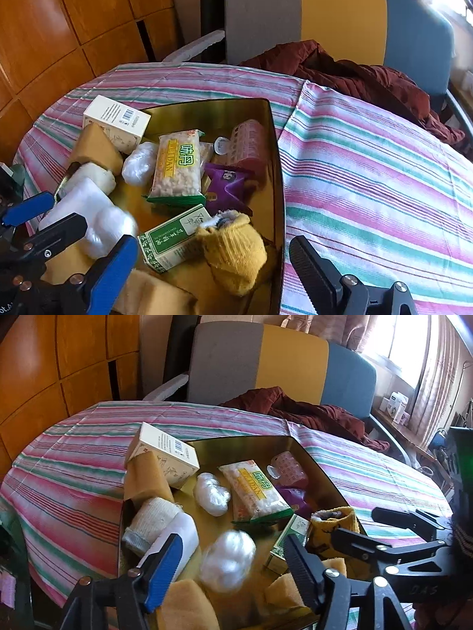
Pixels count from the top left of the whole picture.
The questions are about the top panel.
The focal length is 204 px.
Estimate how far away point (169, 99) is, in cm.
39.6
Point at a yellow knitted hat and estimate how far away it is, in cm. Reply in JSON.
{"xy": [234, 254], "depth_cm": 12.0}
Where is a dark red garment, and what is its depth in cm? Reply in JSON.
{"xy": [362, 80], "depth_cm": 35.4}
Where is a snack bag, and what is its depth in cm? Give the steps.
Pixel: (177, 169)
Endpoints: (155, 166), (200, 166)
Span in the image = 200 - 155 = 45 px
Physical span ~ 5.0 cm
Depth = focal length * physical span / span in the image = 204 * 5.0 / 45 = 22.7 cm
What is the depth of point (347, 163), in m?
0.227
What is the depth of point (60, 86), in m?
0.656
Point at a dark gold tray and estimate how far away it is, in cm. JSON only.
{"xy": [276, 159], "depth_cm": 18.9}
